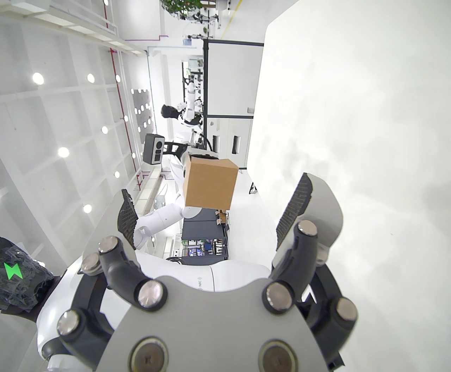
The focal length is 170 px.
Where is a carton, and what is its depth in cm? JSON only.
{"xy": [209, 183], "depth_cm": 28.5}
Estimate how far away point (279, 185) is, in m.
0.511
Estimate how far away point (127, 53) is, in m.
5.877
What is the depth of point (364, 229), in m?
0.235
